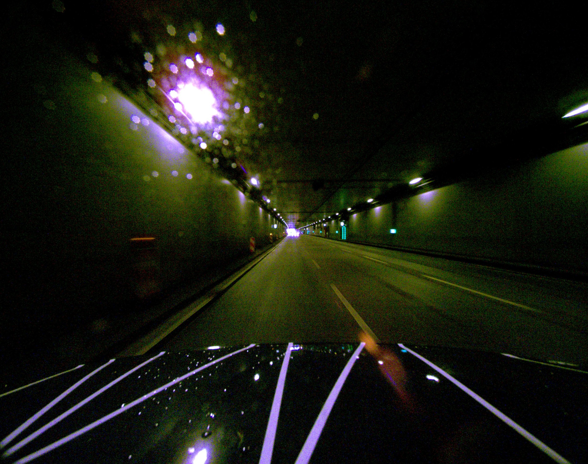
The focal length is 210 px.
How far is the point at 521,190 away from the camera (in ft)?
28.4

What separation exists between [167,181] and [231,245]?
20.6 feet

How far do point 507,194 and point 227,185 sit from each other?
1264cm

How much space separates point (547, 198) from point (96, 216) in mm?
13152

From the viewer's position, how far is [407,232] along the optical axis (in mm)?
17294

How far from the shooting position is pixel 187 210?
677cm

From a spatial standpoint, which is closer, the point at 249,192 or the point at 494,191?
the point at 494,191

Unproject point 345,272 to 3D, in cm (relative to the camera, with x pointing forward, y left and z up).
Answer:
(920, -221, -174)

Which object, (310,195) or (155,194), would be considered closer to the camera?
(155,194)

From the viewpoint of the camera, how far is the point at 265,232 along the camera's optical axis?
25.6 m

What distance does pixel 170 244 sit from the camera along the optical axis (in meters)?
5.81

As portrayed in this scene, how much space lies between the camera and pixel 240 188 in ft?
45.2

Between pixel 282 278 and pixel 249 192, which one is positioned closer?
pixel 282 278

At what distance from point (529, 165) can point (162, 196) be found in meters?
12.9

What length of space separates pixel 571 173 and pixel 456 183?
499 centimetres

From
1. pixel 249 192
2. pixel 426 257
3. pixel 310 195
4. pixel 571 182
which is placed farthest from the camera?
pixel 310 195

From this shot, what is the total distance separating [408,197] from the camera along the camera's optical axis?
1709cm

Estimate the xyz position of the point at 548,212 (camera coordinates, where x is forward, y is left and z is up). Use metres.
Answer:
(7.76, -9.06, 0.69)

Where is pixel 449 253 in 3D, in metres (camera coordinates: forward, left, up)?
(12.57, -9.06, -1.29)

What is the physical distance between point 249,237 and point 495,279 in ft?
44.8

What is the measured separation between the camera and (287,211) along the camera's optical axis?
121 ft

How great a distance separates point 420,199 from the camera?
1546 cm

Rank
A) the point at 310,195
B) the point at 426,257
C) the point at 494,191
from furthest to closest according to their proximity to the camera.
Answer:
1. the point at 310,195
2. the point at 426,257
3. the point at 494,191
